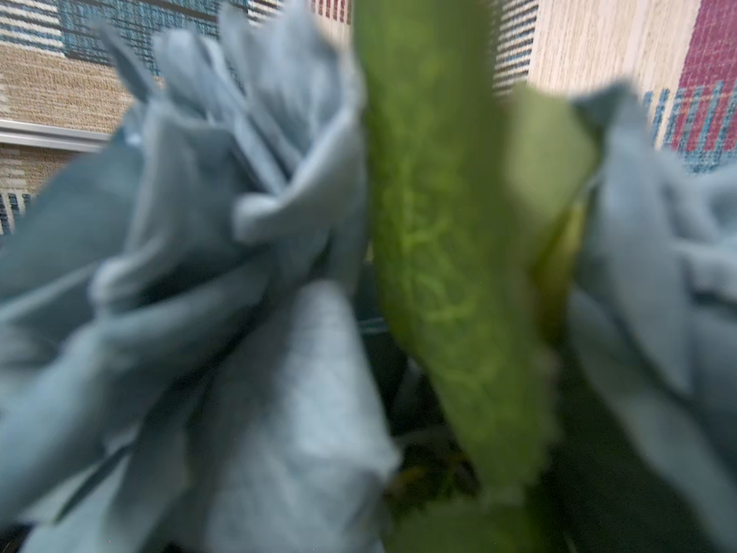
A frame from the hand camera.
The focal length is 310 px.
**Find the depth of the point at (706,59). Reply in plain English.**
The scene depth at the point at (706,59) is 30.3 cm.

**I'm trying to tell which is farther from the camera, the point at (724,111) or the point at (77,134). Reply in plain English.**
Between the point at (77,134) and the point at (724,111), the one that lies farther from the camera is the point at (77,134).

**Give the depth of the point at (484,485) relative to the camera. Reply in plain English.**
The distance from the camera to the point at (484,485) comes out to 6.3 cm.

